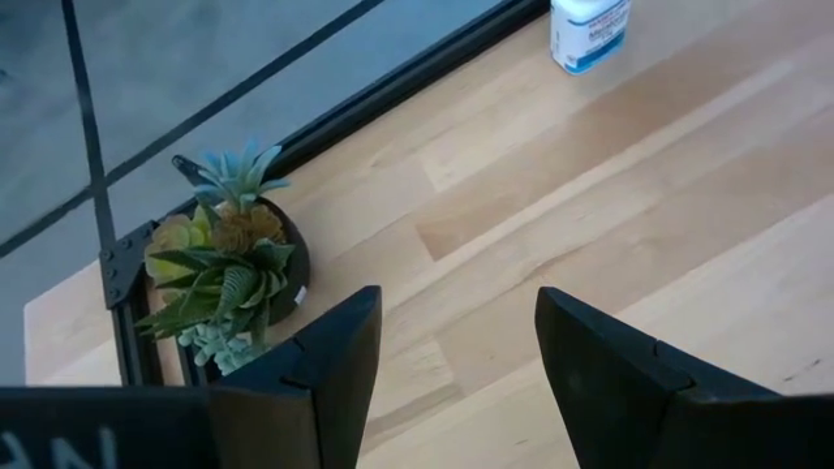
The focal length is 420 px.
If an object at the centre and the white bottle at pixel <589, 21> were listed from right to left, would the white bottle at pixel <589, 21> be listed before or after the centre object? Before.
Which side edge of the image, left or right, would the white bottle at pixel <589, 21> reach if pushed sideways along the longest route out? Left.
